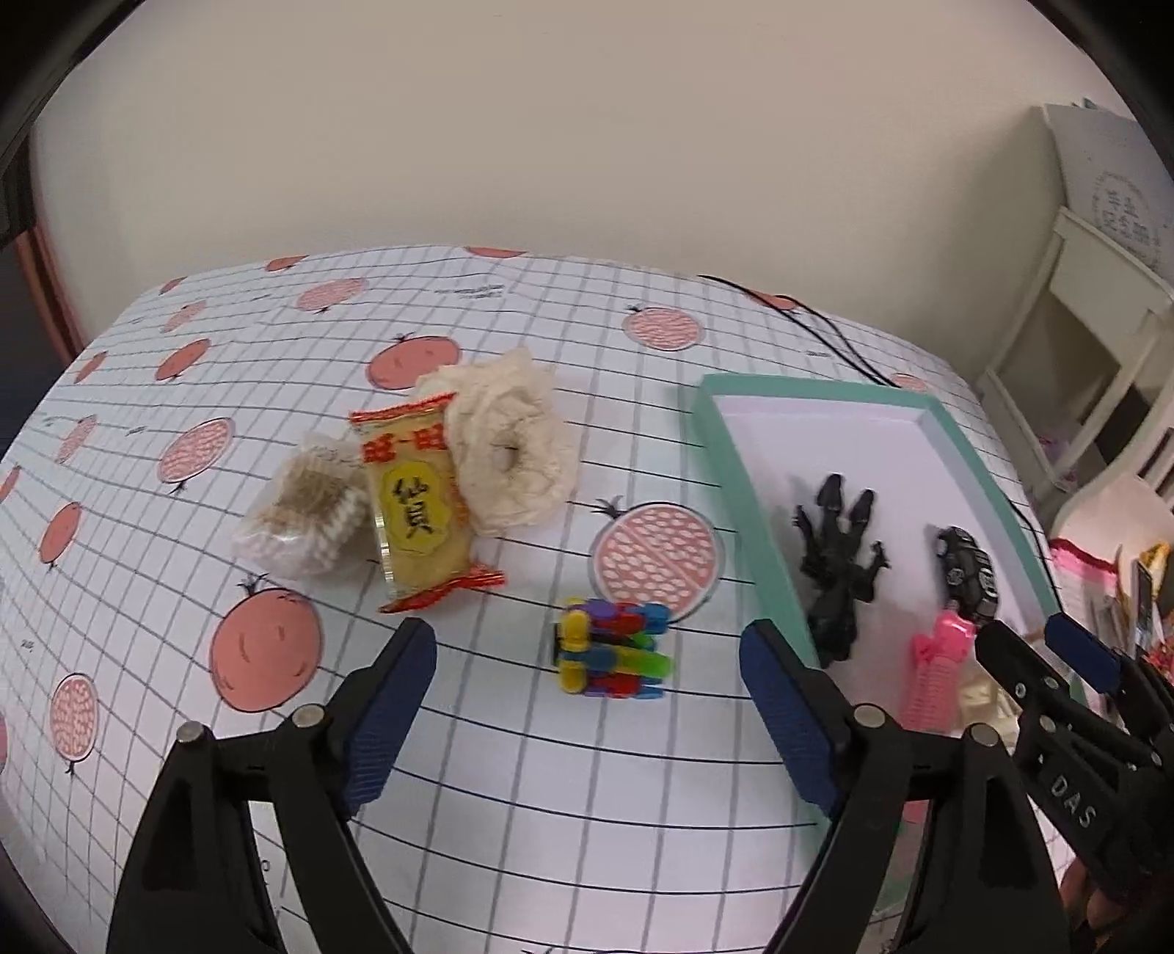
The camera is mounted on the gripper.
Would the multicolour block toy near (605, 643) go between two walls 2 cm apart? -> No.
I want to know how far the multicolour block toy near (605, 643) is from the camera. In centimeters, please. Reply in plain English. -> Close to 15.7 cm.
Find the distance between the black toy car near (968, 571) and the multicolour block toy near (605, 643). In centimeters, please. Reply in plain English. -> Somewhere around 21.8 cm.
